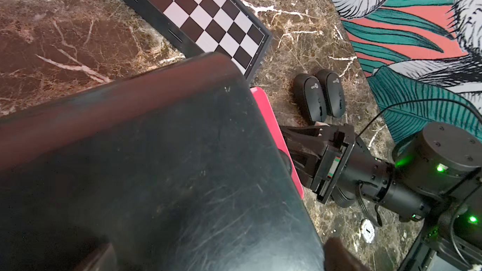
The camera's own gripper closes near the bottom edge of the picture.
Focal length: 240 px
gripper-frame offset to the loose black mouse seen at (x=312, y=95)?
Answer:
right: 16.9 cm / down: 6.6 cm / forward: 33.8 cm
